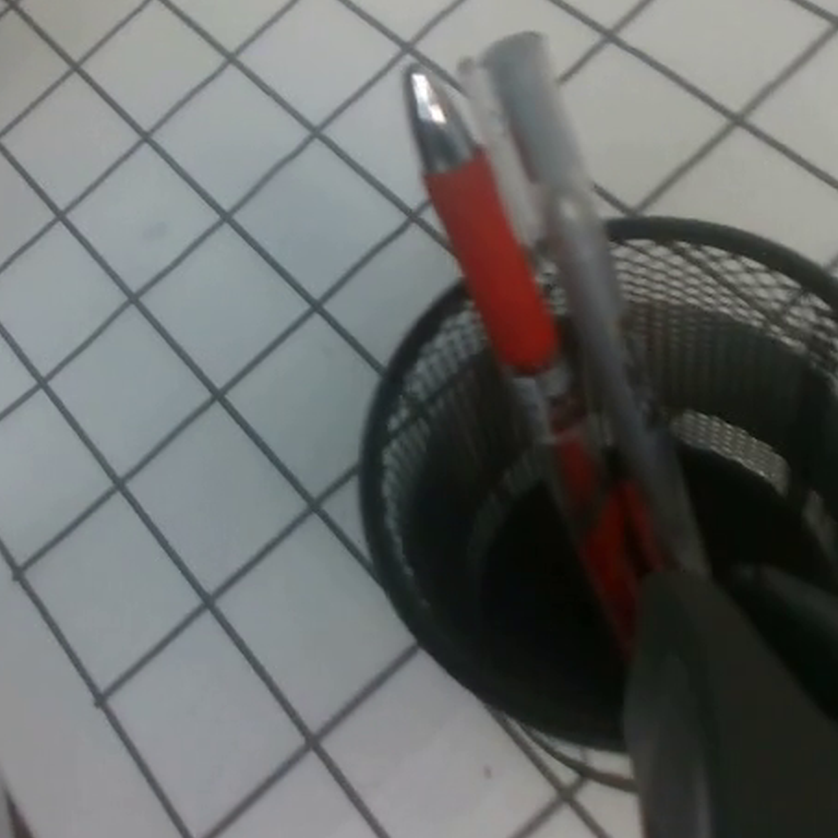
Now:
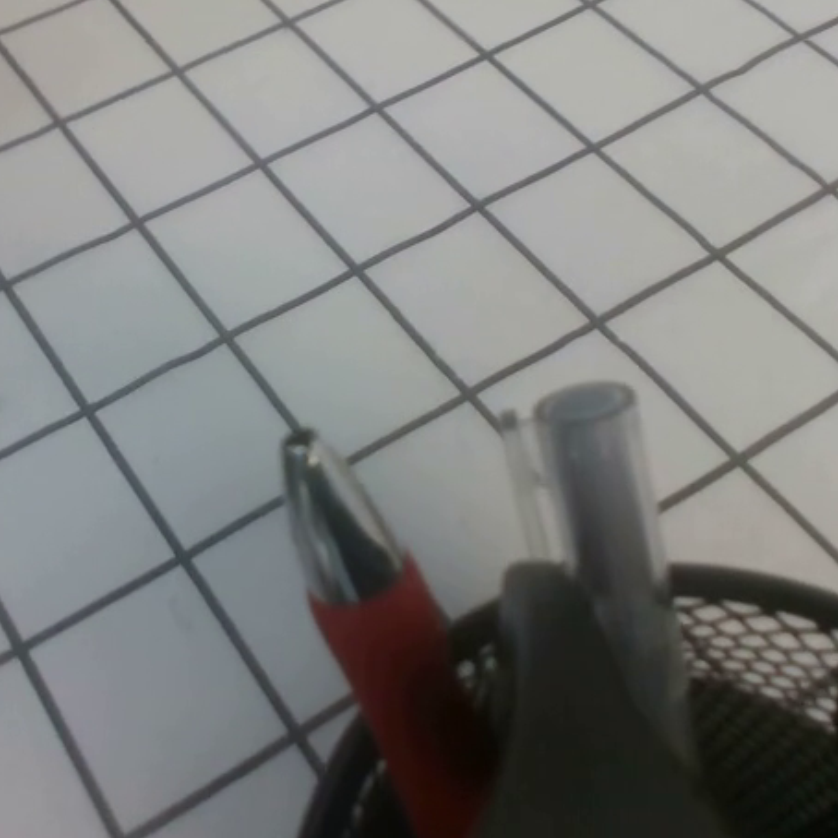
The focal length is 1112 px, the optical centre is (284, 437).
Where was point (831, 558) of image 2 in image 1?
[819, 182]
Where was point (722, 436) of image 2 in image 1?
[724, 105]
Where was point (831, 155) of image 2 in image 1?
out of view
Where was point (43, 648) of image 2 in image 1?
[233, 391]
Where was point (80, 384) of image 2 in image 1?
[216, 198]
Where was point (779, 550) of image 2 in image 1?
[776, 187]
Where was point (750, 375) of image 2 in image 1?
[745, 47]
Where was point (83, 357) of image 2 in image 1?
[215, 177]
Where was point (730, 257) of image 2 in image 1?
out of view
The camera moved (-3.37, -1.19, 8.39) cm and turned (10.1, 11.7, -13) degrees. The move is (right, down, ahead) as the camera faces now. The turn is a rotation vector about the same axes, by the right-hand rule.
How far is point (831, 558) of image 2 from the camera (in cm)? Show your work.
In image 1: (819, 182)
Lens distortion: small
Corrected for the turn = (819, 182) rotated by (-10.1, -11.7, 13) degrees = (574, 483)
Parallax in x = 574 - 831 = -257 px
Pixels from centre = 574 - 284 = 290 px
Depth = (focal length * move right - pixels from centre * move ahead) / parallax = (1112 * (-3.37) - 290 * 8.39) / (-257) = (-3747.44 - 2433.1) / (-257) = -6180.54 / (-257) = 24.0 cm
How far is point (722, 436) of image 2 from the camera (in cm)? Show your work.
In image 1: (724, 105)
Lens distortion: small
Corrected for the turn = (724, 105) rotated by (-10.1, -11.7, 13) degrees = (506, 395)
Parallax in x = 506 - 722 = -216 px
Pixels from centre = 506 - 284 = 222 px
Depth = (focal length * move right - pixels from centre * move ahead) / parallax = (1112 * (-3.37) - 222 * 8.39) / (-216) = (-3747.44 - 1862.58) / (-216) = -5610.02 / (-216) = 26.0 cm
